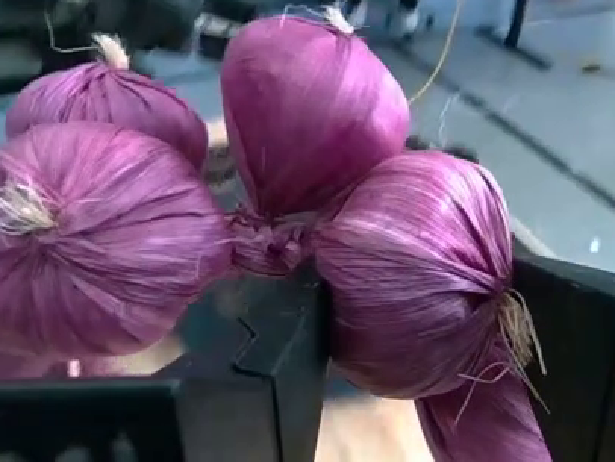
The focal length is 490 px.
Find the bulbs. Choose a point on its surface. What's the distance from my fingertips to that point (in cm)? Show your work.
Where the fingertips would meet: at (414, 272), depth ≈ 10.9 cm
Bulbs: at (252, 205), depth ≈ 11.3 cm
Ahead = object depth − fingertip depth = 11.3 − 10.9 = 0.4 cm
Right of the fingertips ≈ -3.7 cm
Down from the fingertips ≈ -1.5 cm
Total distance = √(ahead² + right² + down²) = √(0.4² + (-3.7)² + (-1.5)²) = 4.0 cm
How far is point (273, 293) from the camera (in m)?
0.082
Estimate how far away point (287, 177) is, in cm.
10.6
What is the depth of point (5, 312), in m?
0.098
